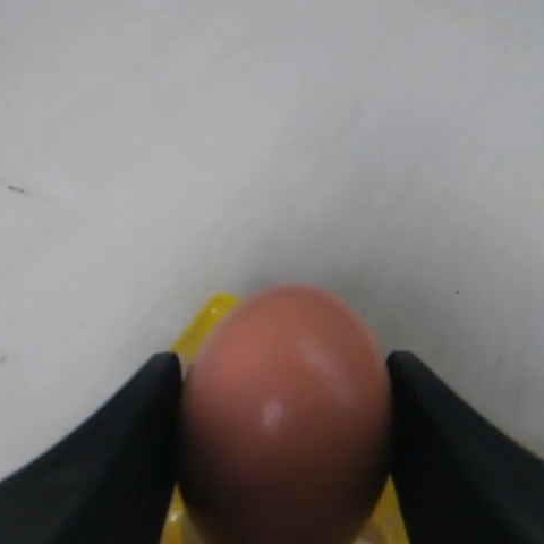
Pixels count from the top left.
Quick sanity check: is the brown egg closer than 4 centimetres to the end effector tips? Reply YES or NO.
YES
